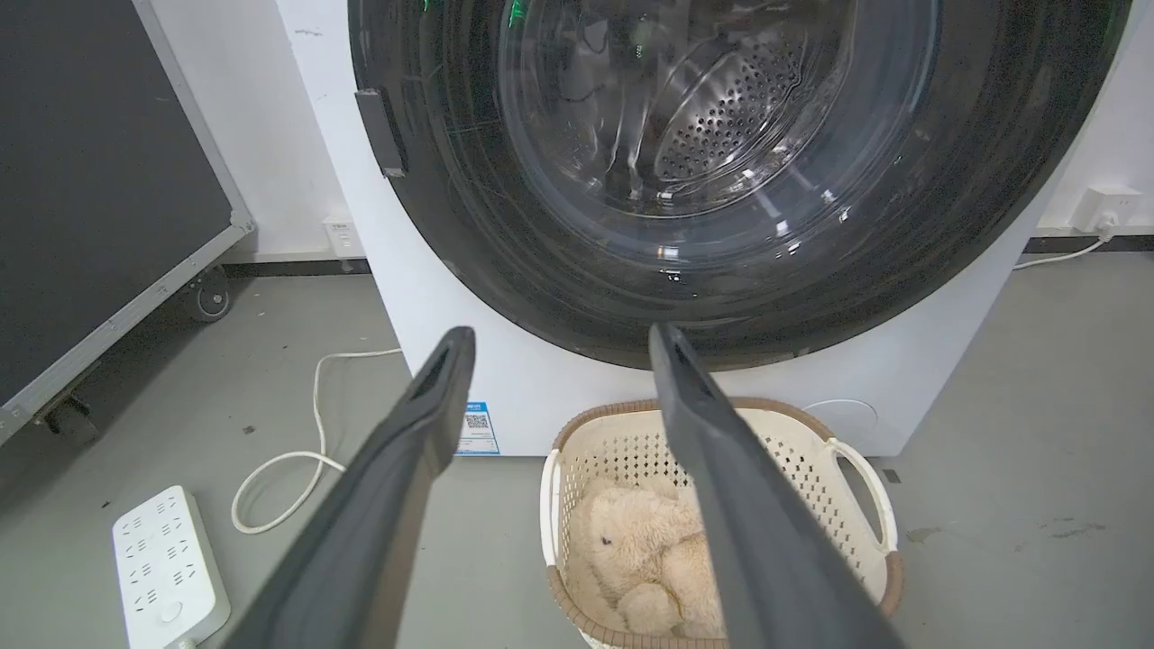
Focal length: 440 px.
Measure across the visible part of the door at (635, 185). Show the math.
Physical span ≈ 47.7 cm
Endpoints: (391, 185), (1044, 185)
Span in pixels = 1044 − 391 = 653 px
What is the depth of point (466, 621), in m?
0.47
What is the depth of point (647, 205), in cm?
41.1
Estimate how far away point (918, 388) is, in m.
0.49
